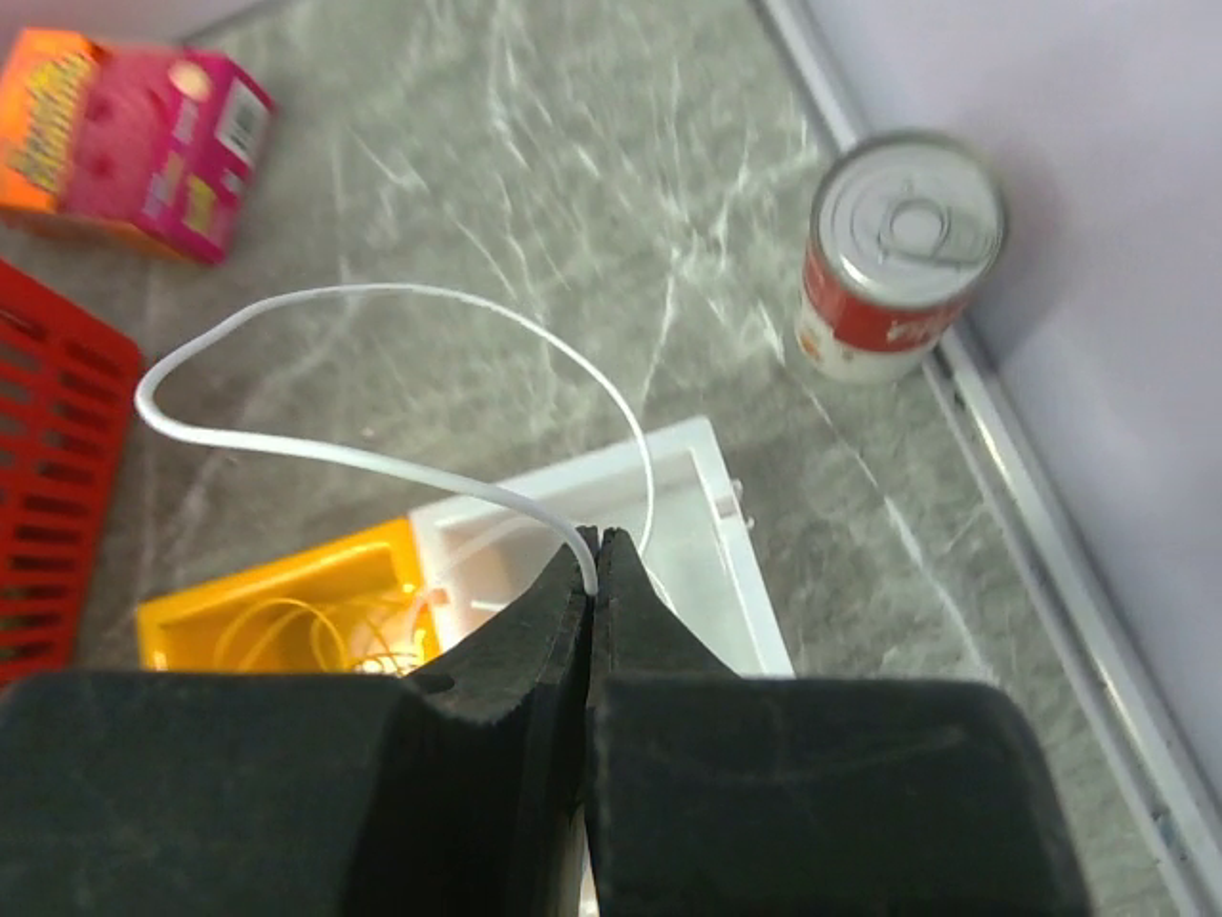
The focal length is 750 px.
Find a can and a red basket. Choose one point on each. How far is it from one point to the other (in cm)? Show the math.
Can: pixel (909, 209), depth ≈ 26.3 cm
Red basket: pixel (69, 371), depth ≈ 35.4 cm
Gap in the image plane ≈ 36.8 cm
Depth gap = 35.4 - 26.3 = 9.1 cm
Distance = sqrt(gap in the image plane^2 + depth gap^2) = sqrt(36.8^2 + 9.1^2) = 37.9 cm
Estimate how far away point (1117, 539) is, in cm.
32.6
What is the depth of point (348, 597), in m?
0.344
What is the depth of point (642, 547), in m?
0.343
